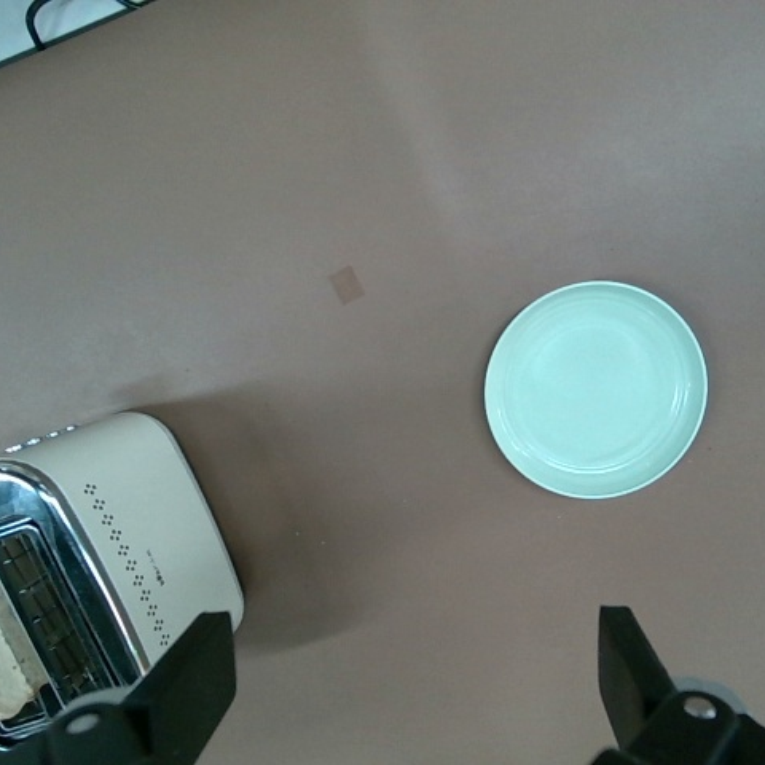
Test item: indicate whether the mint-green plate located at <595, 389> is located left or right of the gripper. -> That's right.
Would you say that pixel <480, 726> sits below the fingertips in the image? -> Yes.
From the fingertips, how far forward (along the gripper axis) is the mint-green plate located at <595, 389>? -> Around 41.0 centimeters forward.
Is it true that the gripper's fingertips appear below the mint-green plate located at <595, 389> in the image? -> Yes.
